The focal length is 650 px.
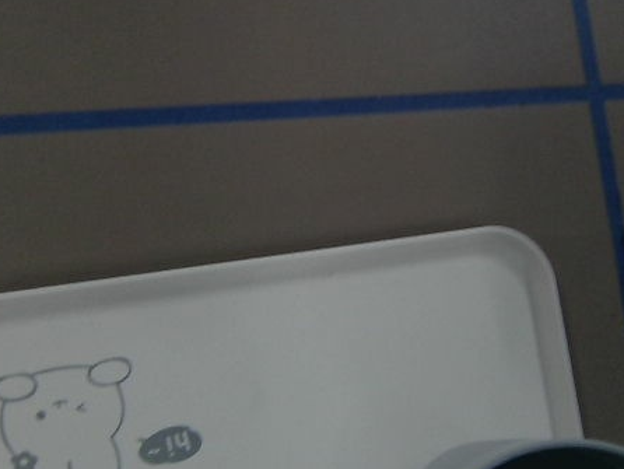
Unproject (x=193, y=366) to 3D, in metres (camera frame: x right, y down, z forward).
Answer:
(-0.058, 0.064, 0.323)

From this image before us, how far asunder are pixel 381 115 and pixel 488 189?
71 millimetres

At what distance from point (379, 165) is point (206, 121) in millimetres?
92

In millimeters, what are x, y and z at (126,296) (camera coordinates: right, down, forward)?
(-89, 30, 322)

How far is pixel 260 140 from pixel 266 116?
13mm

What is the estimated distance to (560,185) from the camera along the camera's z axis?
1.150 ft

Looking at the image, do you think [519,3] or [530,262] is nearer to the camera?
[530,262]

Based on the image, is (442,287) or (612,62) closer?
(442,287)

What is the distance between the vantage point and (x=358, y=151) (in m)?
0.342

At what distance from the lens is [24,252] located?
321mm

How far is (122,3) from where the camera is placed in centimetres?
34.2

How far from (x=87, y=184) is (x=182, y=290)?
0.069 meters

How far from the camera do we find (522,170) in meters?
0.350

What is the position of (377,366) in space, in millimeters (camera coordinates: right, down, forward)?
(33, 67, 331)

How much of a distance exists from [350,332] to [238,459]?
0.269 feet

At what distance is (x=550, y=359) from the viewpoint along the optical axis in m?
0.335

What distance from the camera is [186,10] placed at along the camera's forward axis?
344mm

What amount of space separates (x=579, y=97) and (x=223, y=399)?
255mm

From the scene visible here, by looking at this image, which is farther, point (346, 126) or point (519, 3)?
point (519, 3)

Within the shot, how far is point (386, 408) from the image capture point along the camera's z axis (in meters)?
0.330

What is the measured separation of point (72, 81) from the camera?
33.4 centimetres
